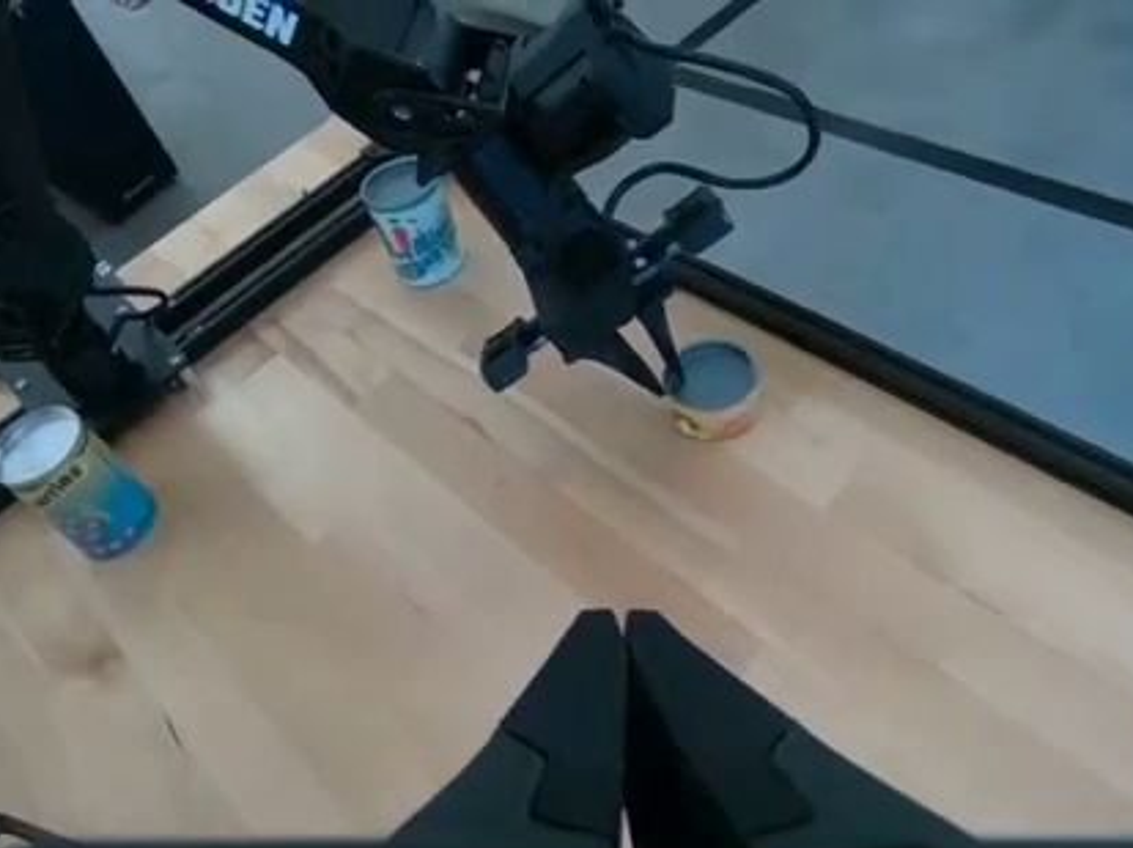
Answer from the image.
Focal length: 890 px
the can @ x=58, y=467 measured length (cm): 11.7
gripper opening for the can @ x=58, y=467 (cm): 6.3
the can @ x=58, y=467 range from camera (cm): 59.6
